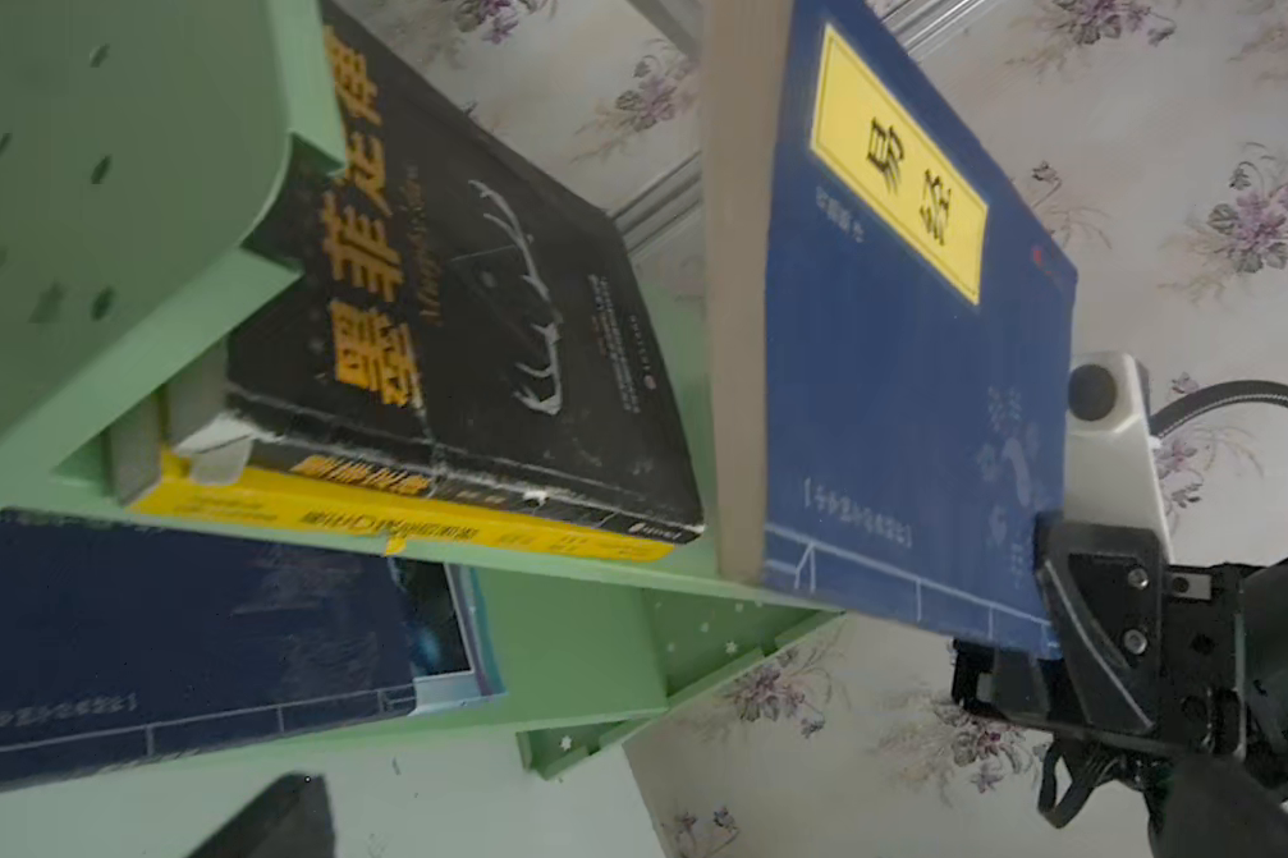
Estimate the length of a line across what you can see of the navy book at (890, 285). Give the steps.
Actual size ≈ 13.1 cm
Edges: (886, 30), (896, 618)
Size in pixels = sqrt((896 - 886)^2 + (618 - 30)^2) = 588 px
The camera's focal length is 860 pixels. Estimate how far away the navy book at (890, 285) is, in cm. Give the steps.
Distance from the camera = focal length * actual size / size in pixels = 860 * 13.1 / 588 = 19.2 cm
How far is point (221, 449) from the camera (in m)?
0.177
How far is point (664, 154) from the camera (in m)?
0.836
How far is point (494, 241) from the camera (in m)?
0.304
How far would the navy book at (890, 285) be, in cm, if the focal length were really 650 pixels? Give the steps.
Distance from the camera = focal length * actual size / size in pixels = 650 * 13.1 / 588 = 14.5 cm
